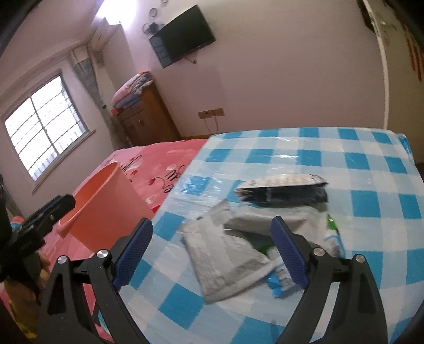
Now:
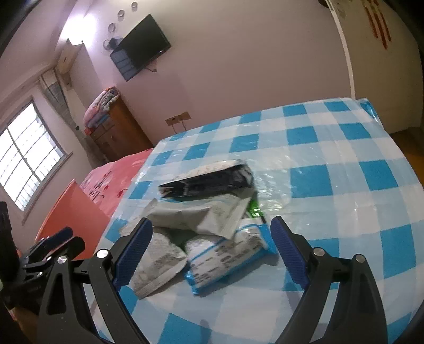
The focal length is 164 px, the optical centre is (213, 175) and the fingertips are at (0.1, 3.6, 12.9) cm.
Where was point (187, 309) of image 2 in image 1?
[265, 312]
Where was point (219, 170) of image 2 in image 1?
[307, 183]
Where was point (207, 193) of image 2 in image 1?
[291, 203]
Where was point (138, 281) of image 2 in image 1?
[213, 287]
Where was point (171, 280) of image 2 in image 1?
[252, 285]
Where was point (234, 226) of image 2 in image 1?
[322, 236]
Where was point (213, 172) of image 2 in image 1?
[301, 185]
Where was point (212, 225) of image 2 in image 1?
[308, 234]
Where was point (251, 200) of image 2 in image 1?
[327, 214]
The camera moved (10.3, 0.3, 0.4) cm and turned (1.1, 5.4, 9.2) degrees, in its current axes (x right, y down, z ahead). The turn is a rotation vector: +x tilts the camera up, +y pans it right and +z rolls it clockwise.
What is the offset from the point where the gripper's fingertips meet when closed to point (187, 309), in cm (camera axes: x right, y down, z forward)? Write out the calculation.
Same point in image 1: (265, 312)
Lens distortion: too large to triangulate
Depth ≈ 13.3 cm
Right of the camera ≈ -2.8 cm
Down from the camera ≈ 14.8 cm
From the fingertips = (right, down, depth) − fingertips = (-2.8, 14.8, 13.3) − (0.1, 3.6, 12.9) = (-2.9, 11.2, 0.4) cm
Between the fingers? no
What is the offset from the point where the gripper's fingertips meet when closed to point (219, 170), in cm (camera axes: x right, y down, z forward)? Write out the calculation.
Same point in image 1: (307, 183)
Lens distortion: too large to triangulate
Depth ≈ 20.5 cm
Right of the camera = (x − centre x) × depth ÷ focal length = (219 − 213) × 20.5 ÷ 164 = 0.8 cm
Down from the camera = (y − centre y) × depth ÷ focal length = (170 − 175) × 20.5 ÷ 164 = -0.6 cm
From the fingertips = (right, down, depth) − fingertips = (0.8, -0.6, 20.5) − (0.1, 3.6, 12.9) = (0.7, -4.2, 7.6) cm
Between the fingers? no
